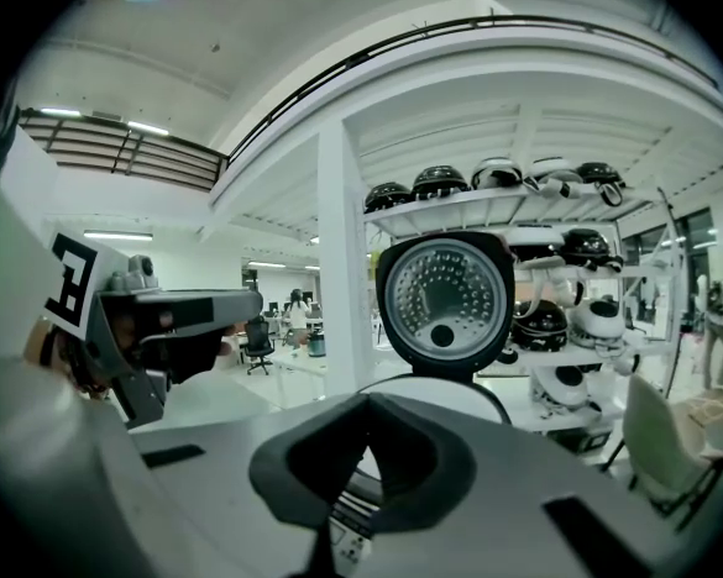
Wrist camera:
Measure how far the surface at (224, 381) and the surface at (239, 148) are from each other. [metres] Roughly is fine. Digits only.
3.7
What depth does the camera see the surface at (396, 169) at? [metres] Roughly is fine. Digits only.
2.1
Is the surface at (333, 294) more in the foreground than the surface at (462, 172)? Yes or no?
yes
